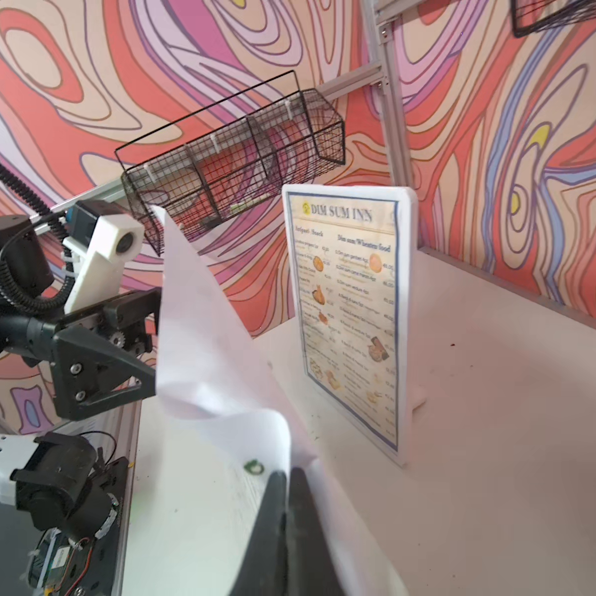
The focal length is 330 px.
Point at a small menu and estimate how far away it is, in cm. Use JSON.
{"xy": [341, 232], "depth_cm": 39.1}
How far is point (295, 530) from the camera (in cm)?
7.1
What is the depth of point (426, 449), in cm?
42.1
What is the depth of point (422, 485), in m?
0.39
